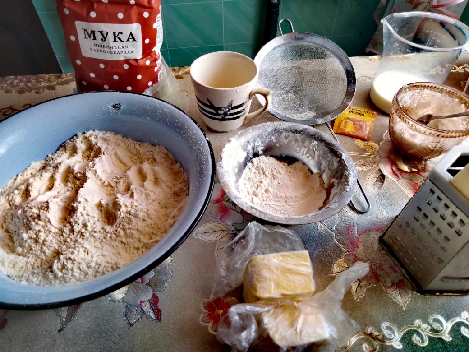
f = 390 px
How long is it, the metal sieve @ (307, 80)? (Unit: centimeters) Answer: 34.6 centimetres
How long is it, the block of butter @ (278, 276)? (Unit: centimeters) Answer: 7.5 centimetres
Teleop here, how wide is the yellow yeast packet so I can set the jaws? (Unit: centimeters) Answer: 6.5 centimetres
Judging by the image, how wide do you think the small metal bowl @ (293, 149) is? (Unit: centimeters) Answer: 18.6 centimetres
